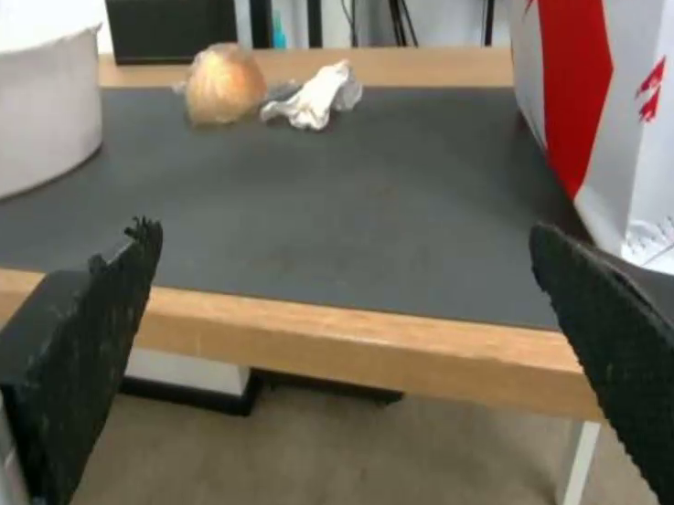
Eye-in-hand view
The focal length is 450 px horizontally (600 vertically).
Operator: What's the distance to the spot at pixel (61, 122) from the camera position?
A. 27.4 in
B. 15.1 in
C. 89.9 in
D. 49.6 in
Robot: B
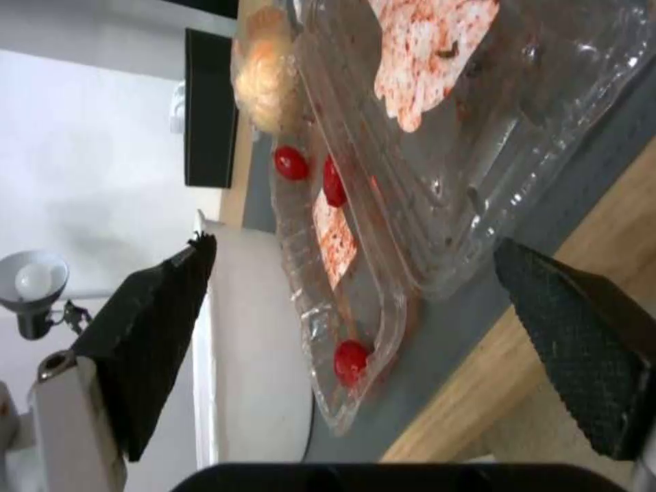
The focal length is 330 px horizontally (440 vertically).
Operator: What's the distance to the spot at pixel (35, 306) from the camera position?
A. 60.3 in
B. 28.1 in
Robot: B
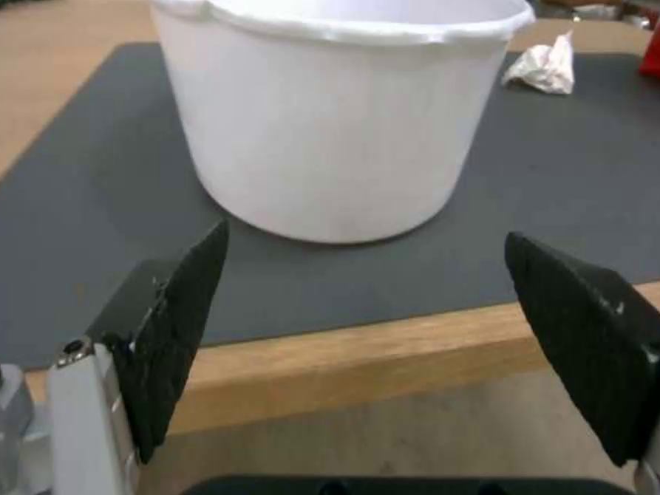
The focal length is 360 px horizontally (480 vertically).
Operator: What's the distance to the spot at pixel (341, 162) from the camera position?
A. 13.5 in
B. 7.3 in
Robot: B
